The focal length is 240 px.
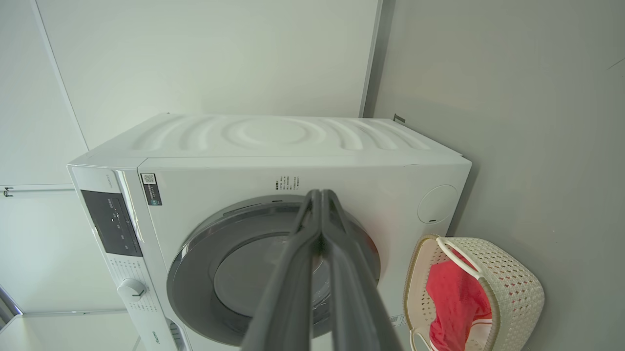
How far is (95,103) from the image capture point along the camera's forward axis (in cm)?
70.7

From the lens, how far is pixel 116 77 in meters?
0.686

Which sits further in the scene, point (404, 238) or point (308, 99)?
point (308, 99)

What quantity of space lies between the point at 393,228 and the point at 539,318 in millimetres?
242

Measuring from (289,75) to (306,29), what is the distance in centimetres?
14.2

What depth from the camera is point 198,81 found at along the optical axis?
74.5cm

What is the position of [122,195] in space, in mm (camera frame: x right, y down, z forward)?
(-273, 28, 339)

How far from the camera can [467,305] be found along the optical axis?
16.20 inches

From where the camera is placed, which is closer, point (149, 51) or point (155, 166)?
point (155, 166)

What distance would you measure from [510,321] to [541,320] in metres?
0.070

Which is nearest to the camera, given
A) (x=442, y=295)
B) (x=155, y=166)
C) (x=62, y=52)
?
(x=155, y=166)

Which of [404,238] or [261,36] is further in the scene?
[261,36]

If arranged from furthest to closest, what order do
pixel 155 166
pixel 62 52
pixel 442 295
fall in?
1. pixel 62 52
2. pixel 442 295
3. pixel 155 166

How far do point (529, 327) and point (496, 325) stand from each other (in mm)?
88

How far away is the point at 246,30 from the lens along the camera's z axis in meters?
0.695

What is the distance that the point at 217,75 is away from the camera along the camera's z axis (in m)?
0.739

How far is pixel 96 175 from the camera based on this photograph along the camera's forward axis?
0.322m

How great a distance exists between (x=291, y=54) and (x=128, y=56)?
0.473m

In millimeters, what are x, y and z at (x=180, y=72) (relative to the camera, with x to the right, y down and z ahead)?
(-404, -318, 726)

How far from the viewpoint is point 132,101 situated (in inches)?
28.31

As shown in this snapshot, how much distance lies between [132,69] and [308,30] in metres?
0.537

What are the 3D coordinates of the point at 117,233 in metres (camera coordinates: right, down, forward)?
(-0.306, 0.091, 0.368)

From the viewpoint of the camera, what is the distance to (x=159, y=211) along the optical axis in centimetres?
35.5
